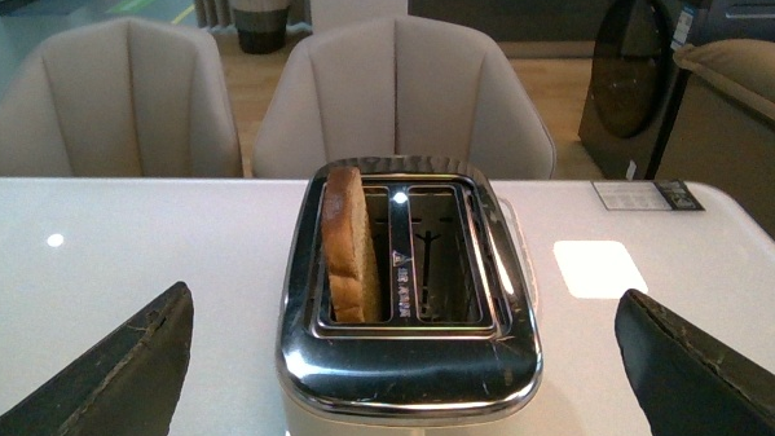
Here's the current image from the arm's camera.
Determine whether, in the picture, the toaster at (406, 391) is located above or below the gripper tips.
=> Below.
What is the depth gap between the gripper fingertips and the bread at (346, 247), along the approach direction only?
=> 165mm.
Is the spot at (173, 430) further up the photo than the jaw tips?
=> No.
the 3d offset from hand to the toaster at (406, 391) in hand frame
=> Right by 15mm, down by 146mm and forward by 95mm.
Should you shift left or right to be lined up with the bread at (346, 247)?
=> Left.
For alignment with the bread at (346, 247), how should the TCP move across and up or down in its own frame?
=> Left by 17mm and down by 109mm.
